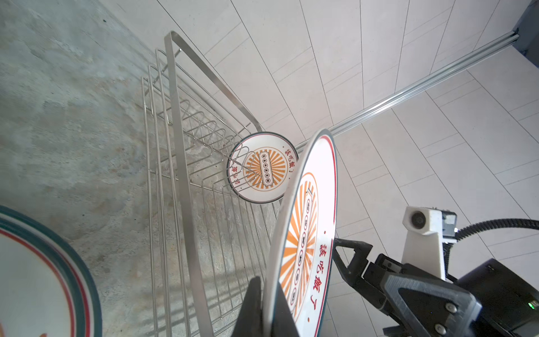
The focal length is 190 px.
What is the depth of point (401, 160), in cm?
71.7
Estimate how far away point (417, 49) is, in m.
0.609
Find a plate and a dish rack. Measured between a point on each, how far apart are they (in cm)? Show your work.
Plate: pixel (262, 158), depth ≈ 48.0 cm
Dish rack: pixel (210, 230), depth ≈ 35.6 cm
Offset across the image ≈ 17.2 cm
Depth offset = 48.0 - 35.6 = 12.4 cm
Distance = √(offset across the image² + depth offset²) = √(17.2² + 12.4²) = 21.2 cm
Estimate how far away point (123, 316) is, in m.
0.193
